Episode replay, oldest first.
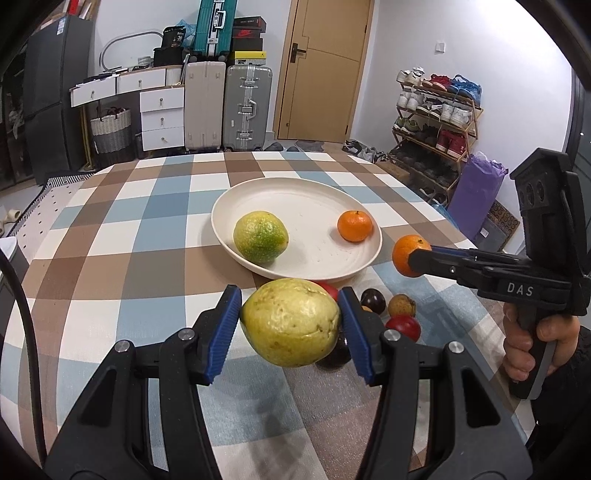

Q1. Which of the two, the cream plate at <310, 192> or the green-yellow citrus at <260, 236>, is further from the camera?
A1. The cream plate.

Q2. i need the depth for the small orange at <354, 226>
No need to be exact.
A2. ~31 cm.

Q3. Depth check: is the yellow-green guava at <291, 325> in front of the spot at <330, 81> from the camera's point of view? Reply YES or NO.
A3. YES.

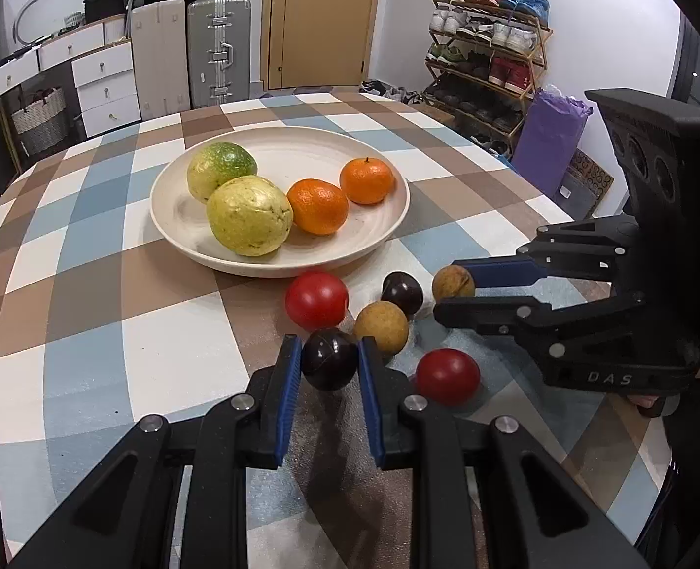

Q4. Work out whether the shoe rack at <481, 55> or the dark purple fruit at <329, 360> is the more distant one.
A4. The shoe rack.

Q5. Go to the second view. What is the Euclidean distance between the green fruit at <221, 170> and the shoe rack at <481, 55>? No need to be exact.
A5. ~207 cm.

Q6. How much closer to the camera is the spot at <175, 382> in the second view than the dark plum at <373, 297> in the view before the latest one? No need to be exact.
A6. 7 cm.

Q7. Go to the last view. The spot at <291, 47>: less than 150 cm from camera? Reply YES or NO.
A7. NO.

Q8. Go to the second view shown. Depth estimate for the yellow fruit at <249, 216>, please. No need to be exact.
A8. ~19 cm.

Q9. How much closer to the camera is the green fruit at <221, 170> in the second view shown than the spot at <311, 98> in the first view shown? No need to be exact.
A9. 220 cm.

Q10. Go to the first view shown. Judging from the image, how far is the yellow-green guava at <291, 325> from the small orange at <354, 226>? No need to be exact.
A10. ~24 cm.

